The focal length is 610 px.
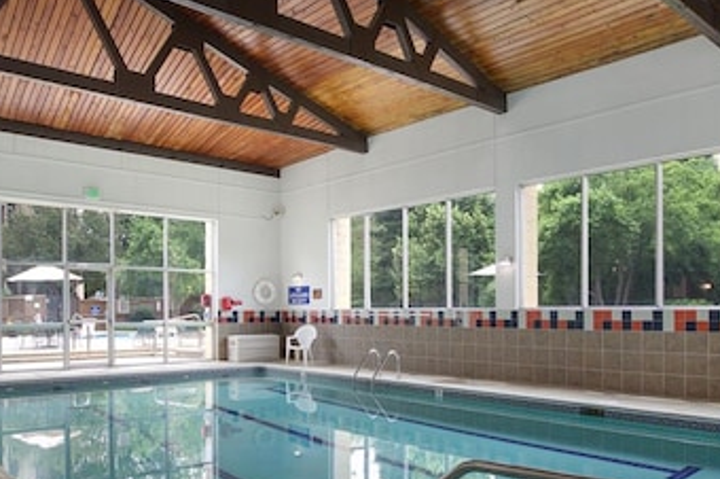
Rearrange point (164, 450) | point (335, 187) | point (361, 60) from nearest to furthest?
point (164, 450), point (361, 60), point (335, 187)

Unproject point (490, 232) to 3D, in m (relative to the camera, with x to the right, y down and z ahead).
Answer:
(1.81, -0.06, 8.45)

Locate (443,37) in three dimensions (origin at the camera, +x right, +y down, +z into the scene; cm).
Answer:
(100, -235, 755)

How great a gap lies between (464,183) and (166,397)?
5.02 m

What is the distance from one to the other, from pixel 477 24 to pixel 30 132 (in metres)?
6.79

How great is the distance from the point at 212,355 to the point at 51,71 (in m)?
5.77

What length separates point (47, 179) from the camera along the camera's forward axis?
967 centimetres

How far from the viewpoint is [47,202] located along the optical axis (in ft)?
31.7

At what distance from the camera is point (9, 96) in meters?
8.89

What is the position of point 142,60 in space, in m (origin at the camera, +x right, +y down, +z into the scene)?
(-2.88, -2.32, 8.54)

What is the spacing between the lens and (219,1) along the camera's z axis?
584 centimetres

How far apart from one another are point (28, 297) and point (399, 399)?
6154 millimetres

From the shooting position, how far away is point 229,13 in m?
5.91

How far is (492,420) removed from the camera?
603 centimetres

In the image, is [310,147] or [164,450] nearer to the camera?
[164,450]

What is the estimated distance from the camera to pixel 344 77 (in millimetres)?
8869

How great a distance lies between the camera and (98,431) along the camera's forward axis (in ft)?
19.1

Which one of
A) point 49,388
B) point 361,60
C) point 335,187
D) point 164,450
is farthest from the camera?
point 335,187

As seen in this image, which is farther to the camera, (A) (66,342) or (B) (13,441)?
(A) (66,342)

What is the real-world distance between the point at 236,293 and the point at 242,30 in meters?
4.98

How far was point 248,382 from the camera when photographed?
917 cm

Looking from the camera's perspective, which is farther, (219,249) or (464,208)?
(219,249)

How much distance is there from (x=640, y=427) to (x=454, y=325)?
353 centimetres
